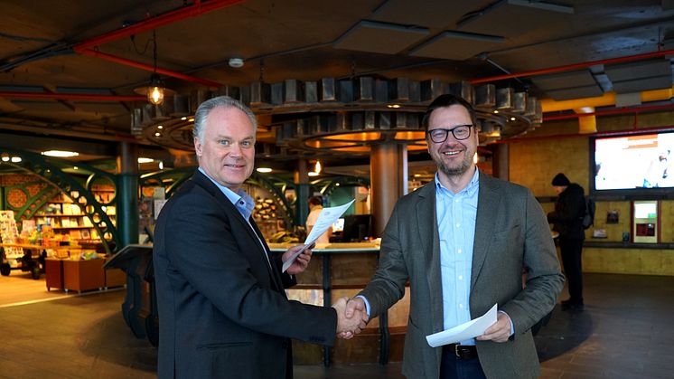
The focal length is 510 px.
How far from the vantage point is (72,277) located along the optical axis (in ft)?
34.0

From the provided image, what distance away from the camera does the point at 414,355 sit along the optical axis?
84.0 inches

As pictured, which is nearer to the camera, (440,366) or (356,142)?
(440,366)

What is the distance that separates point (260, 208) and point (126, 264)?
44.1ft

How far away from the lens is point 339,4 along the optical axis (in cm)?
448

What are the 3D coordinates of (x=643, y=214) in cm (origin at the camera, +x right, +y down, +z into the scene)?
(649, 54, 1088)

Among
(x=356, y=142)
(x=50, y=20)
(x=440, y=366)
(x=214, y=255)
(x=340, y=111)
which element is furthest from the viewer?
(x=356, y=142)

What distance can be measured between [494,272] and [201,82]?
5.33 metres

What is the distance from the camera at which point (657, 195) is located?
10.7 meters

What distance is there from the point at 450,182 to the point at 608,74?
546 centimetres

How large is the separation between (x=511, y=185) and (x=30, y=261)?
555 inches

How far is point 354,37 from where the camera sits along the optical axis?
16.3 ft

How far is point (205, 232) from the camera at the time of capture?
1.68 meters

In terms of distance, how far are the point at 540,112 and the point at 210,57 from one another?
4296 mm

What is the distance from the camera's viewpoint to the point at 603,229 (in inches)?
443

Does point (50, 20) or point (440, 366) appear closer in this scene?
point (440, 366)

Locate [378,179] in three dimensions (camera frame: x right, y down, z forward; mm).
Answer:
(647, -157, 8094)

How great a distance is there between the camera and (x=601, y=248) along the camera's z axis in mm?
11312

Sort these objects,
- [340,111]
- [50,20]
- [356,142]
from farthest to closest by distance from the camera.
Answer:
[356,142] → [340,111] → [50,20]

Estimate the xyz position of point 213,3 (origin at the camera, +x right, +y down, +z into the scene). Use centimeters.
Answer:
(-88, -133, 368)

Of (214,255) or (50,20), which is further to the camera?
(50,20)

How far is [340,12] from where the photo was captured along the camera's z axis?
4.66 m

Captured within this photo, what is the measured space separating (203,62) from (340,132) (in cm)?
190
